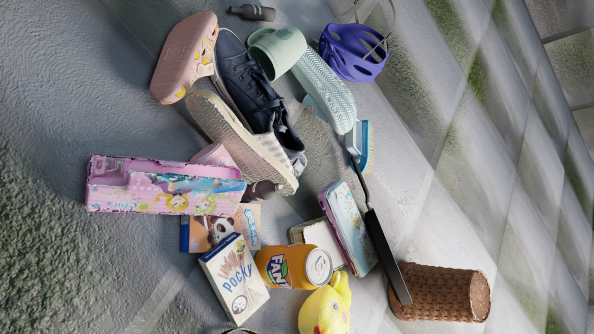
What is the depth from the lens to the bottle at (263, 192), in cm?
77.8
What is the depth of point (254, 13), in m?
0.87
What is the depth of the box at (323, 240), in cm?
93.1
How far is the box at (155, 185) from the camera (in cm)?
64.2
